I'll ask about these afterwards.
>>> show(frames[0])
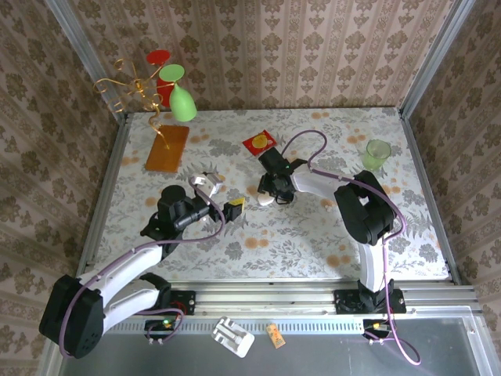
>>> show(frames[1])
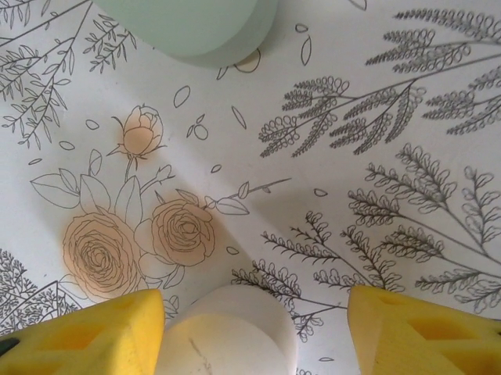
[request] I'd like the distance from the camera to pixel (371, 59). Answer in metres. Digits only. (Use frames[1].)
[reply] 0.087
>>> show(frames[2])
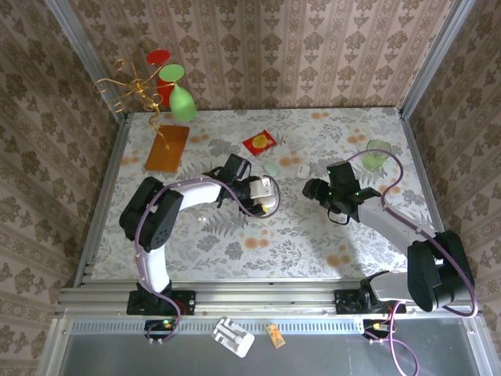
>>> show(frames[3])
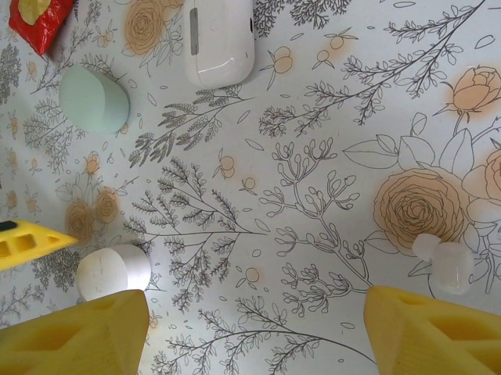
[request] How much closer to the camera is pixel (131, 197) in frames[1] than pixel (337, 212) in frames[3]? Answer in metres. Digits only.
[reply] 0.040
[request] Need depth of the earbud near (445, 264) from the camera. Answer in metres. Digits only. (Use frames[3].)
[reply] 0.133
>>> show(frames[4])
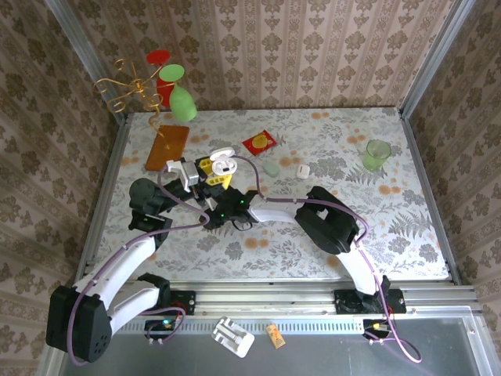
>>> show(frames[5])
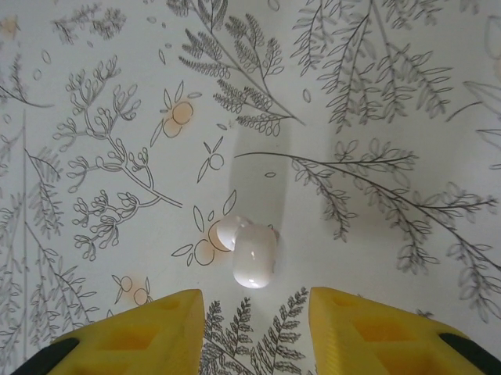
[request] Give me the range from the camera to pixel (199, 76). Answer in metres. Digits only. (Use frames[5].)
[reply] 0.136
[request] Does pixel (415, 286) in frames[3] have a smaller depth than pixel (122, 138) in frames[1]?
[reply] No
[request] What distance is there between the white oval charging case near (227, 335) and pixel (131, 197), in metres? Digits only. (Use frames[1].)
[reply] 0.064
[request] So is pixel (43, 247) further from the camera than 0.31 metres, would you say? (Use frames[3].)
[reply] No
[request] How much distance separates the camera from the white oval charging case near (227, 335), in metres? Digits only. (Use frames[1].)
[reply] 0.085
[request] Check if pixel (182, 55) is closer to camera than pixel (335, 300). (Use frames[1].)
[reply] Yes
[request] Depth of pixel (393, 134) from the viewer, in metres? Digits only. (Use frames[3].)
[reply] 0.145
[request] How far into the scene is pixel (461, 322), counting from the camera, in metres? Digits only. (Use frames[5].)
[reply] 0.090
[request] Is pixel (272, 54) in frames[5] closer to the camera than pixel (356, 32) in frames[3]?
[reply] Yes
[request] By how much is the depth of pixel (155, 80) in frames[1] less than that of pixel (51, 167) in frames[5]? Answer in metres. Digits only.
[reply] 0.048
